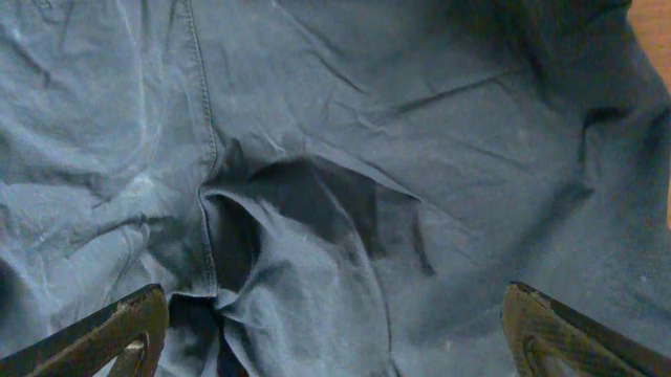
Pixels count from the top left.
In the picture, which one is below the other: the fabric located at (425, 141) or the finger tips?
the finger tips
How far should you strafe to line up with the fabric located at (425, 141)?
5.7 cm right
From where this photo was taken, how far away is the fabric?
21.2 cm
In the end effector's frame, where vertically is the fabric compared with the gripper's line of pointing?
0.9 cm up
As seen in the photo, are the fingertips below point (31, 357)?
no
